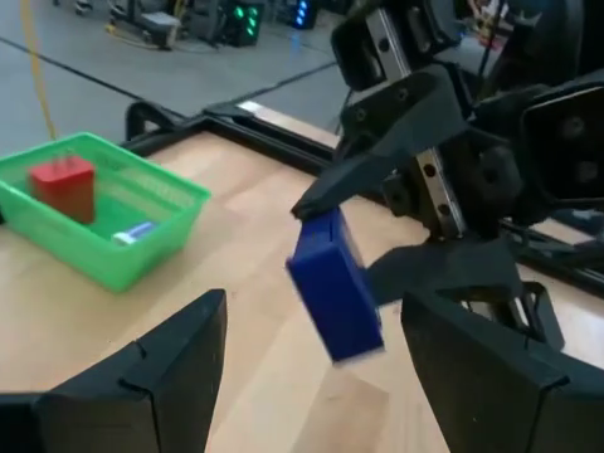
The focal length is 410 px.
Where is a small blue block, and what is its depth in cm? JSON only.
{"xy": [326, 269], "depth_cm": 11.2}
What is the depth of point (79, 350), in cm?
27.4
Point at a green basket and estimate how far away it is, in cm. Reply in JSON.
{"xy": [144, 194], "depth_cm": 38.8}
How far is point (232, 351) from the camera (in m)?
0.301
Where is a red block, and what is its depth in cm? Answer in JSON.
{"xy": [63, 176], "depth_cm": 33.1}
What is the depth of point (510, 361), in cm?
6.5
